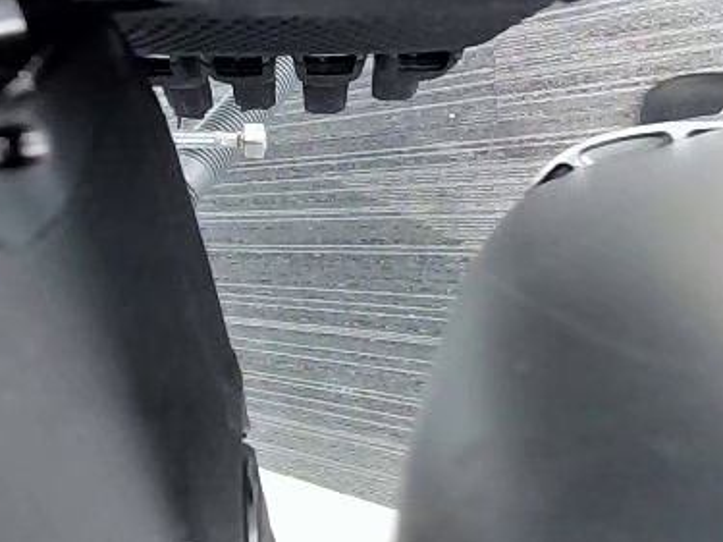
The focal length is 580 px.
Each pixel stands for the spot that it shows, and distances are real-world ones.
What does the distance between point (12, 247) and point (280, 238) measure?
71.7 centimetres

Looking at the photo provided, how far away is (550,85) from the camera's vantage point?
0.57 meters

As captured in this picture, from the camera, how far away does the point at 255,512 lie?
8.3 centimetres

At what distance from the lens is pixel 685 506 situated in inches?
5.46

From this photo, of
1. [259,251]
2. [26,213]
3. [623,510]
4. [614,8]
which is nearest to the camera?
[26,213]

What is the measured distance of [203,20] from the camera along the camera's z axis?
0.07m

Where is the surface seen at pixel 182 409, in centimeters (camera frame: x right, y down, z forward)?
(-2.0, 1.5, 6.2)

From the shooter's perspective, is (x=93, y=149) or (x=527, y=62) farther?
(x=527, y=62)

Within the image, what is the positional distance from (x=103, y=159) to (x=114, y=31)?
1.6 centimetres

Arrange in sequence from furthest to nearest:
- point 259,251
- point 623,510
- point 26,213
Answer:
point 259,251 → point 623,510 → point 26,213

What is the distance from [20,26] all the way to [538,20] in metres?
0.59

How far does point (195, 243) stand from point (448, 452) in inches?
3.55

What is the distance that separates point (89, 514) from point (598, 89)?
58.5 cm

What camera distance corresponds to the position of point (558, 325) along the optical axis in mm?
142

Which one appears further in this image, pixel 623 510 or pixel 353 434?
pixel 353 434

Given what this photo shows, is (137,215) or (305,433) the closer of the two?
(137,215)

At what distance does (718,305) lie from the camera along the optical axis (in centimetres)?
16.2

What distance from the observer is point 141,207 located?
0.181 ft

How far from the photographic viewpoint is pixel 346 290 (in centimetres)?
73.4

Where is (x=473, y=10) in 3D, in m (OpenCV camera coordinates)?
(0.012, -0.029, 0.065)

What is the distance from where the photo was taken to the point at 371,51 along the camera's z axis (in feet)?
0.28

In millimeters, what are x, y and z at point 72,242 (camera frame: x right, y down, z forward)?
(-25, -2, 48)
